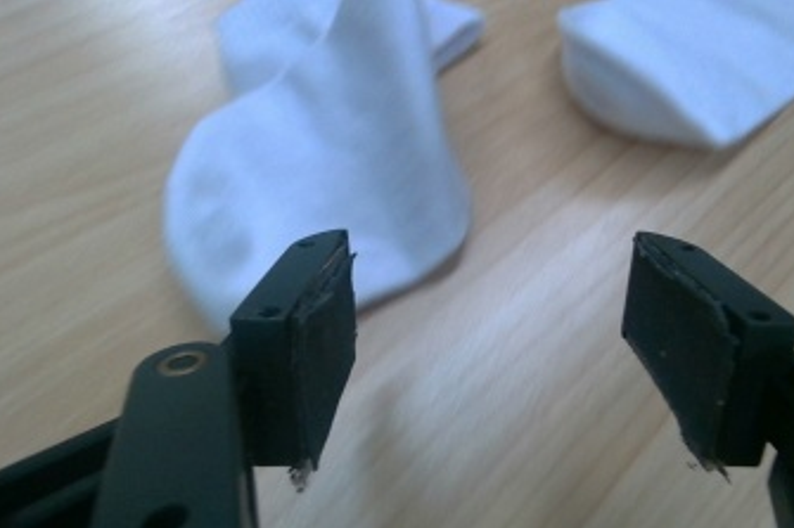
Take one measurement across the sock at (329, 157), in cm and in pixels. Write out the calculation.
Real size ≈ 8.2 cm
Edge pixels: (164, 199), (444, 128)
Size in the image = √((444 − 164)² + (199 − 128)²) = 289 px
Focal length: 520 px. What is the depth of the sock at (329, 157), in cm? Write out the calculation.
Depth = focal length × real size ÷ size in the image = 520 × 8.2 ÷ 289 = 14.8 cm
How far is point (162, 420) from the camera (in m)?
0.062
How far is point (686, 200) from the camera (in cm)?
16.7
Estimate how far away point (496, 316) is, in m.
0.148
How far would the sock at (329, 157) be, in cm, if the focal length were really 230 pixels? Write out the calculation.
Depth = focal length × real size ÷ size in the image = 230 × 8.2 ÷ 289 = 6.5 cm
